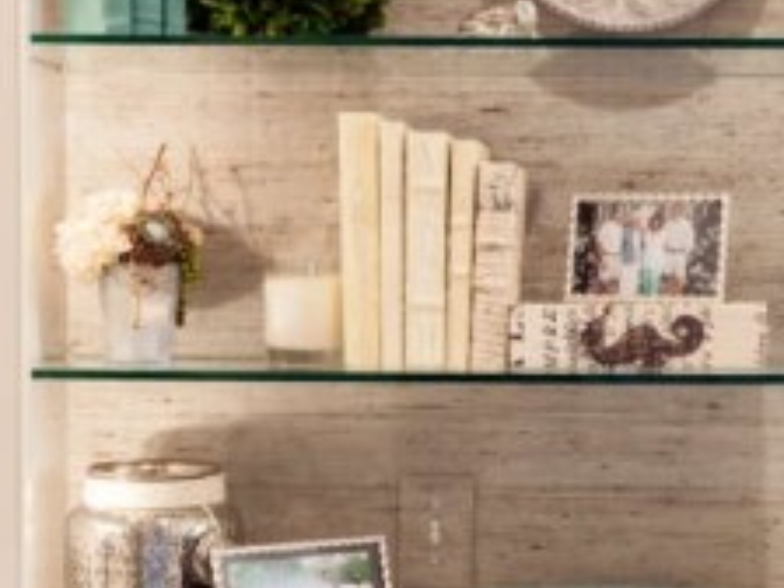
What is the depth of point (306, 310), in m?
2.572
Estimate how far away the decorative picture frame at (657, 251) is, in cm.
260.4
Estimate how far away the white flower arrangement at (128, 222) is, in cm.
252.9
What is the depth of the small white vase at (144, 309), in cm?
255.7
